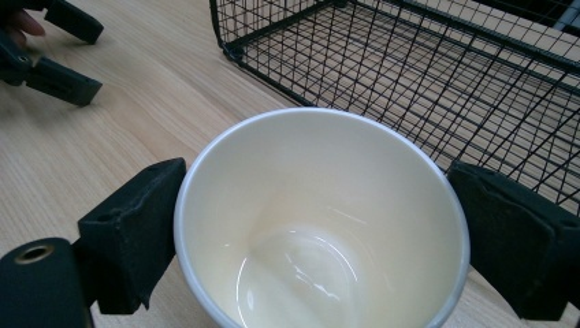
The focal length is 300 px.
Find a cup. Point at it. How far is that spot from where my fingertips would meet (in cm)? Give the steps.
Where the fingertips would meet: at (312, 186), depth ~ 11.2 cm
Cup: at (322, 226), depth ~ 12.8 cm
Forward = object depth - fingertip depth = 12.8 - 11.2 = 1.6 cm
Right of the fingertips ~ 0.5 cm
Down from the fingertips ~ 1.8 cm
Total distance = sqrt(forward**2 + right**2 + down**2) = sqrt(1.6**2 + 0.5**2 + 1.8**2) = 2.5 cm
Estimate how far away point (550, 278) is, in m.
0.062
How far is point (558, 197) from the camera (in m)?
0.200
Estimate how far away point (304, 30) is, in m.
0.329
